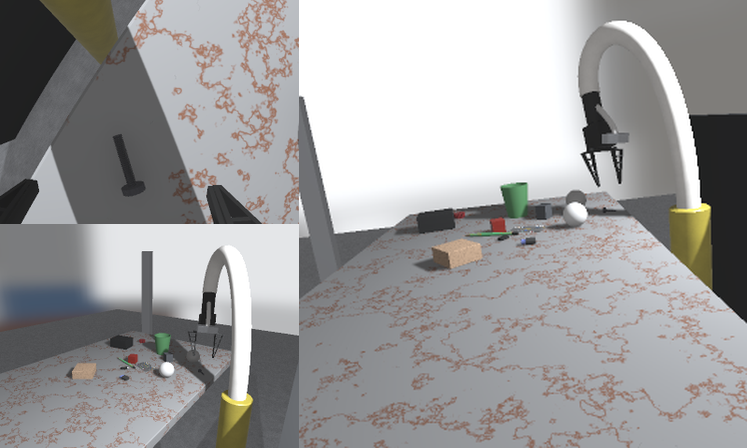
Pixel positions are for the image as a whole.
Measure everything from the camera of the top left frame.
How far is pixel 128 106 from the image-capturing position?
175mm

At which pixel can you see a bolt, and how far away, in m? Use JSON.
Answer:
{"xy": [132, 184], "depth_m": 0.168}

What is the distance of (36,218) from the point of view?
0.573 ft

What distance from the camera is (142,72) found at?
0.571ft

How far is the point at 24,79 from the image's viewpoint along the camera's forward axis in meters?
0.76

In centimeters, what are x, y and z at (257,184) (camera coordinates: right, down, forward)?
(7.4, 5.0, 18.4)

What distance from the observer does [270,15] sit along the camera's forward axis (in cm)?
17.8

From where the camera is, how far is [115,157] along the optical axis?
176 millimetres

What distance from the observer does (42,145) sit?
1.02 meters

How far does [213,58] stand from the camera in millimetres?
177
